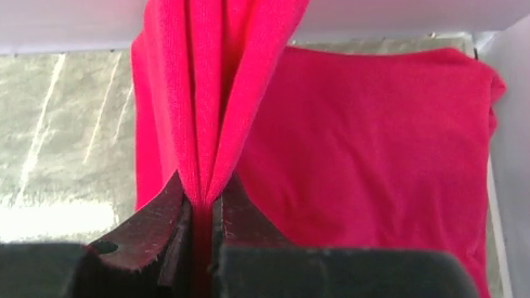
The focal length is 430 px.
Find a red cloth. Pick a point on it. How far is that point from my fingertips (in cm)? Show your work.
Where the fingertips would meet: at (207, 169), depth ≈ 14.9 cm
Red cloth: at (336, 167), depth ≈ 30.7 cm
Ahead = object depth - fingertip depth = 30.7 - 14.9 = 15.8 cm
Right of the fingertips ≈ 8.7 cm
Down from the fingertips ≈ 1.9 cm
Total distance = sqrt(ahead^2 + right^2 + down^2) = sqrt(15.8^2 + 8.7^2 + 1.9^2) = 18.1 cm
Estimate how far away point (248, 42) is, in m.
0.116
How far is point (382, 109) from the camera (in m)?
0.324
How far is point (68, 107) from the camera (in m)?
0.334
